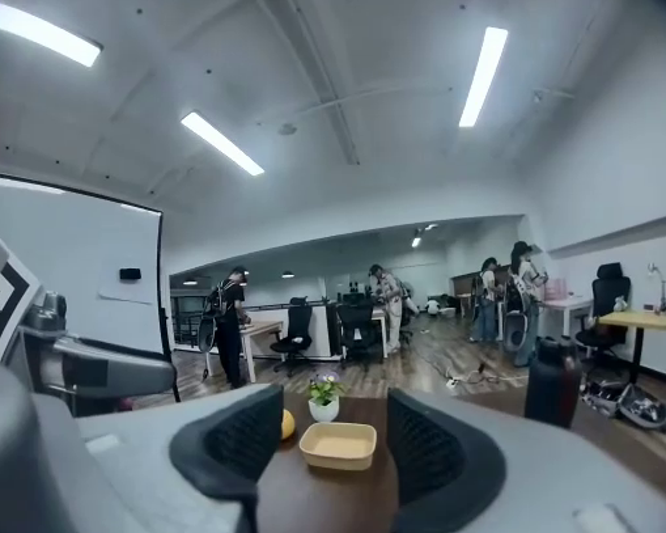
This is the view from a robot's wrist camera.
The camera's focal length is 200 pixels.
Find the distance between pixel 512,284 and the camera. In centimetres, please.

177.3

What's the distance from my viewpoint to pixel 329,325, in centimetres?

314.0

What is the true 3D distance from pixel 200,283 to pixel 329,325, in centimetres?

419.3

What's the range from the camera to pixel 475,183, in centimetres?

271.4

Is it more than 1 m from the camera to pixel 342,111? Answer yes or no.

yes

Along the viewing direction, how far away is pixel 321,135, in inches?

108.7

